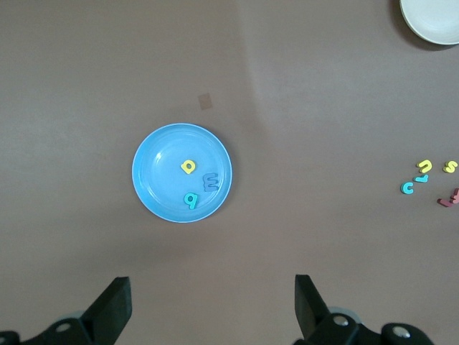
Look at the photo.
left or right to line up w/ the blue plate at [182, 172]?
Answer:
From what I can see, left.
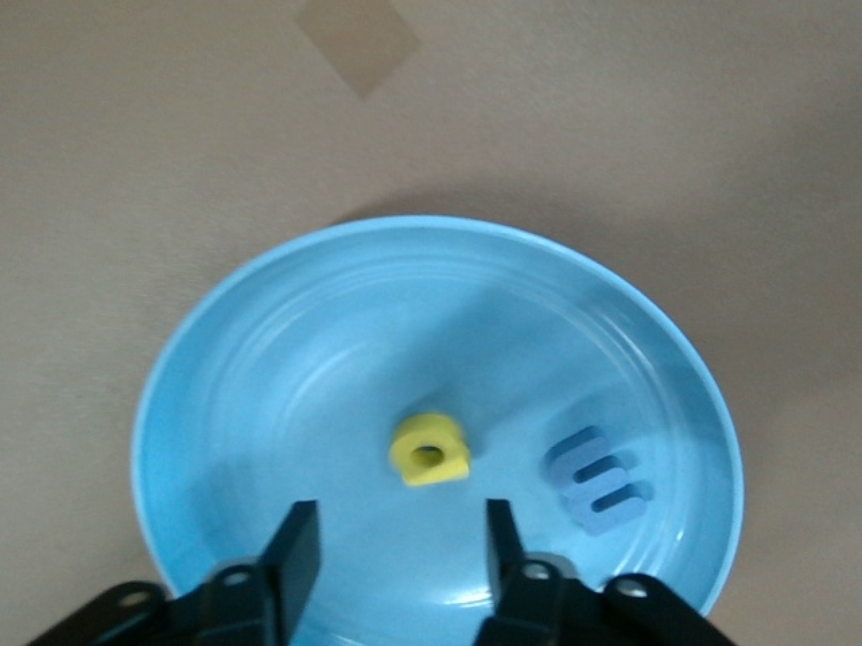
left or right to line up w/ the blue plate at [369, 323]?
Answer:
From what I can see, left.
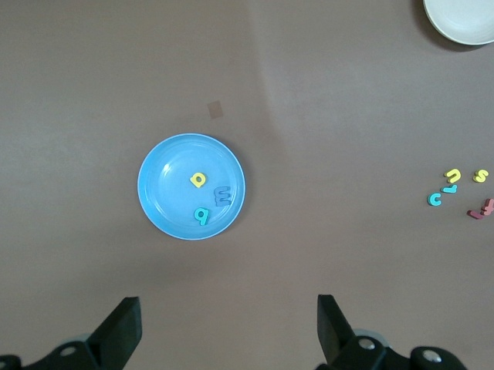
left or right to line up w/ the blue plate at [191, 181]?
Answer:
From what I can see, left.
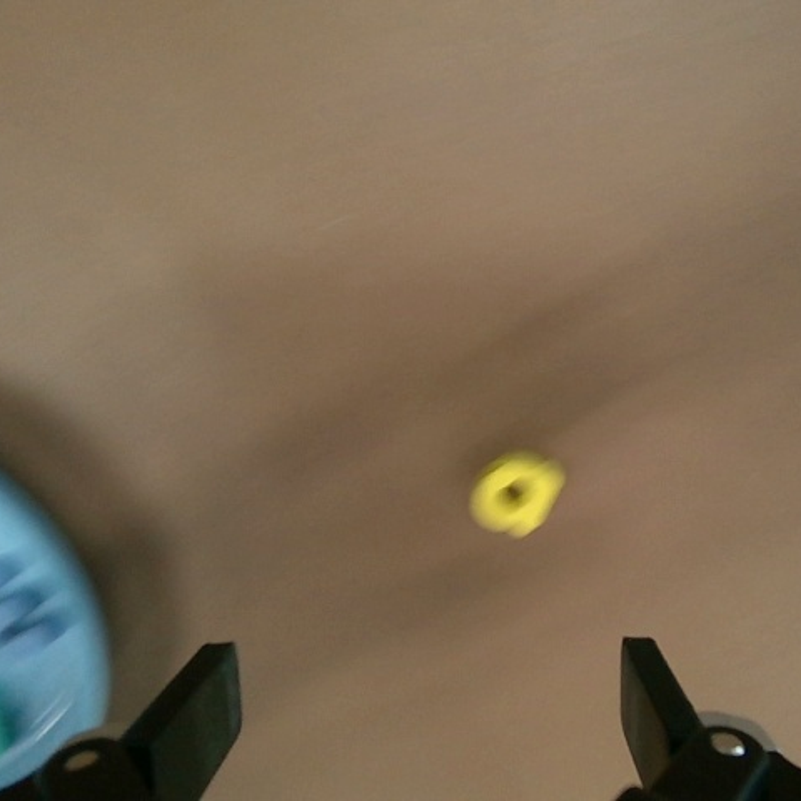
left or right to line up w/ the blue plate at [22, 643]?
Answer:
From what I can see, left.
